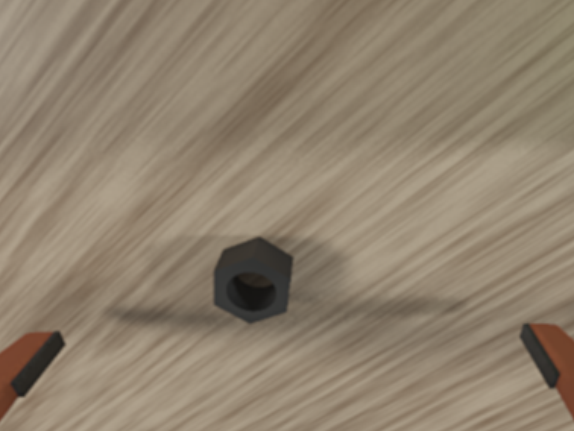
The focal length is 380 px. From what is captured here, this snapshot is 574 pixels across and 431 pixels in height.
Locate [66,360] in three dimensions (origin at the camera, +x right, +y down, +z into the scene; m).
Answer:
(-0.059, 0.039, 0.111)

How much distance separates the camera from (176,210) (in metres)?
0.085

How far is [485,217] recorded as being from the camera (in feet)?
0.257

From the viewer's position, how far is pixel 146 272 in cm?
9.4

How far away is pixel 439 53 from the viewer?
64 mm

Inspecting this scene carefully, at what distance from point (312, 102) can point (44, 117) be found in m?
0.050

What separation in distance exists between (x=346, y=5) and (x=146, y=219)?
59 millimetres

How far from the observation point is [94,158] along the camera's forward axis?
81 mm

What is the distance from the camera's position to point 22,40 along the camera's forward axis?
0.236 feet

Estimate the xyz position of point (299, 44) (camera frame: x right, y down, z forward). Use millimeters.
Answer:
(3, -30, 67)

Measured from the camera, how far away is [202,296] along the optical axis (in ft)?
0.316

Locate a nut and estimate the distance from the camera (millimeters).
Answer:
[245,293], 90 millimeters

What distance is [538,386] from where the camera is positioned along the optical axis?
3.99 inches
